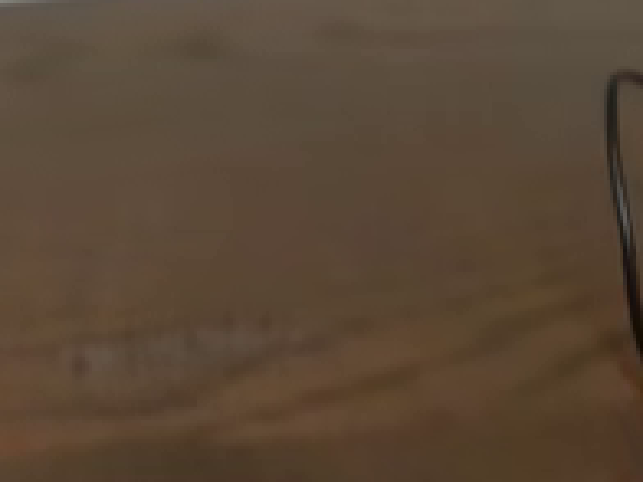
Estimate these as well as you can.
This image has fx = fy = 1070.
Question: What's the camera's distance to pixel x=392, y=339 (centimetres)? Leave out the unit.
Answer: 37.3

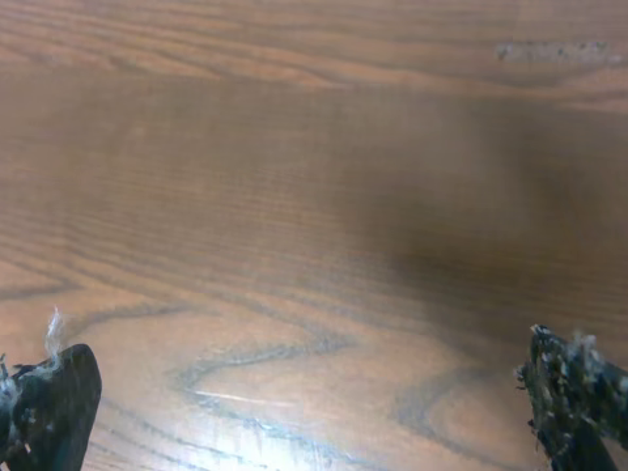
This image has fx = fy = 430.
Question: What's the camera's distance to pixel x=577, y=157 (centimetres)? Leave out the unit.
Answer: 28.0

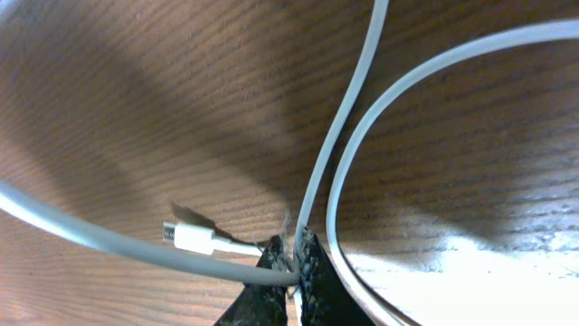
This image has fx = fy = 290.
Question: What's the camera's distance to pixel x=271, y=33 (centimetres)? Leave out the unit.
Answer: 8.6

